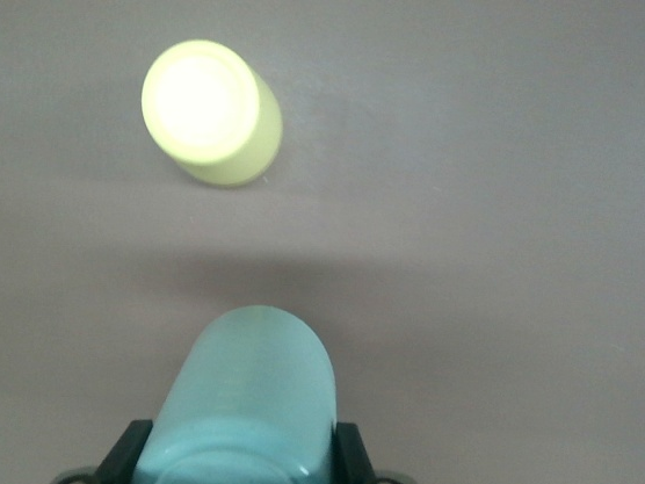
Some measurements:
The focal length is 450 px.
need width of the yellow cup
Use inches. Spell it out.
Two inches.

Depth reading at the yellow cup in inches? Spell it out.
Eight inches.

